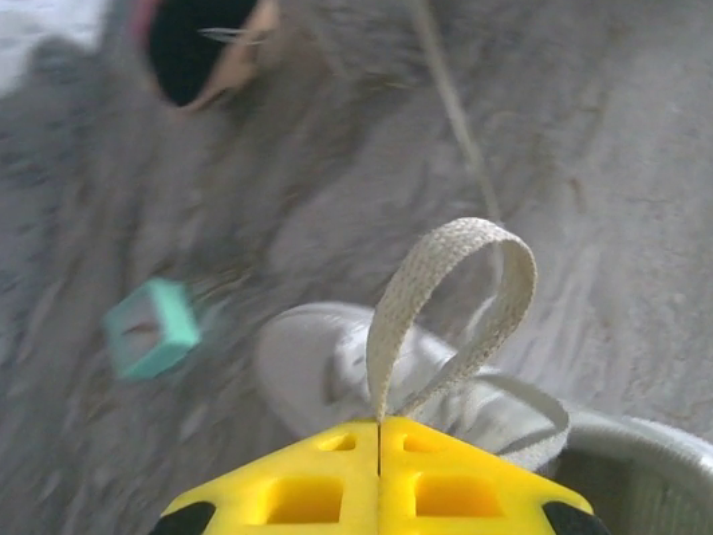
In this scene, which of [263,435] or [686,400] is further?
[263,435]

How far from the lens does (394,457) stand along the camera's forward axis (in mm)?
75

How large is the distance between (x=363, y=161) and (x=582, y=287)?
175mm

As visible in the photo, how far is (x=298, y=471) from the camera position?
73mm

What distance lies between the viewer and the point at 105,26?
600mm

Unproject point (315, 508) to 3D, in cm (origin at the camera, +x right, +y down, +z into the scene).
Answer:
(-0.6, 3.3, 7.3)

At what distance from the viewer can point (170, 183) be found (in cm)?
48.1

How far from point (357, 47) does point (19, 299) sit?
1.443 feet

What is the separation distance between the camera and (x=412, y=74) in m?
0.376

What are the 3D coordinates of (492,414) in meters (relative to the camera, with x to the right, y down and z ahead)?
(0.055, 0.059, 0.212)

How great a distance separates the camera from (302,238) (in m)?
0.397

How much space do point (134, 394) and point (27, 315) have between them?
19.2cm

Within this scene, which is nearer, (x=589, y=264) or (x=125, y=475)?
(x=589, y=264)

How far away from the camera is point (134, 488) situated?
43.1cm

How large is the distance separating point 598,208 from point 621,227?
1.7 centimetres

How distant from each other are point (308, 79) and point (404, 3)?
0.095m

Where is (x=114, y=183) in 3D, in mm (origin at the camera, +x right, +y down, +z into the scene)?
(-239, -84, 523)

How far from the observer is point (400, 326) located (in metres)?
0.094

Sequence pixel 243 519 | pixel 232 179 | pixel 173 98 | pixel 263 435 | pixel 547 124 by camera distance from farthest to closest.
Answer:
pixel 232 179 > pixel 173 98 > pixel 263 435 > pixel 547 124 > pixel 243 519

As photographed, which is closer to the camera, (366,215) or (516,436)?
(516,436)

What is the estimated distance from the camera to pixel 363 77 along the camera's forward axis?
0.397 m

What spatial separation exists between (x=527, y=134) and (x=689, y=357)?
0.157 m

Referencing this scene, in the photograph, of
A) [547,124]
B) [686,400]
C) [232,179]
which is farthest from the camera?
[232,179]
